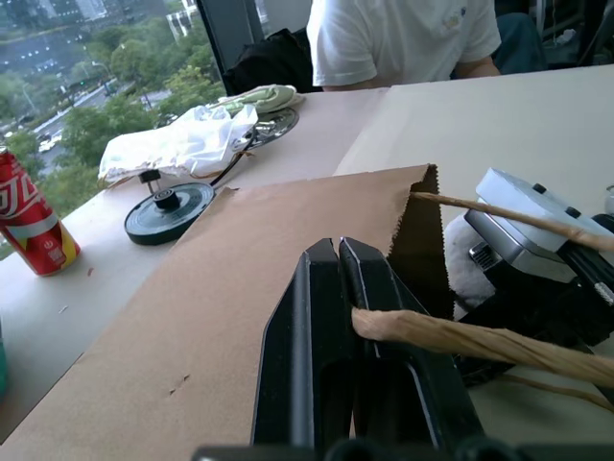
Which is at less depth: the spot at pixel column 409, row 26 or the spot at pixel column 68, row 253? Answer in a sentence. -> Pretty sure it's the spot at pixel column 68, row 253.
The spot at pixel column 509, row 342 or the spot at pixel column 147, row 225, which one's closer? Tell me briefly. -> Looks like the spot at pixel column 509, row 342.
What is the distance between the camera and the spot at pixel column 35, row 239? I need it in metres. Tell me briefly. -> Close to 0.409 m.
